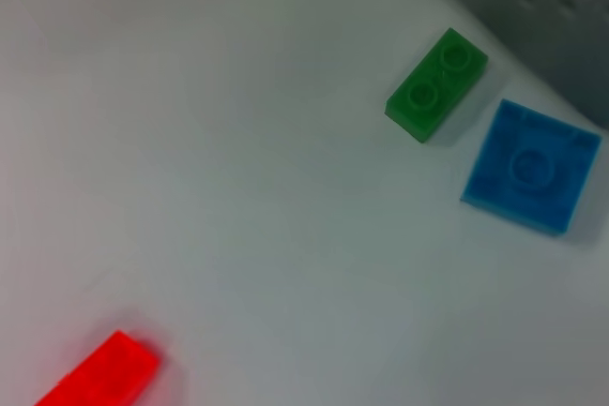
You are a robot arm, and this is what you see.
Operator: How long is the green block seen at (436, 85) at its longest point?
Robot: Around 33 millimeters long.
Operator: Please report the distance between the lens and the green block seen at (436, 85).
Robot: That's 203 millimeters.
Operator: The green block seen at (436, 85) less wide than 8 millimeters? True or false?
Robot: False
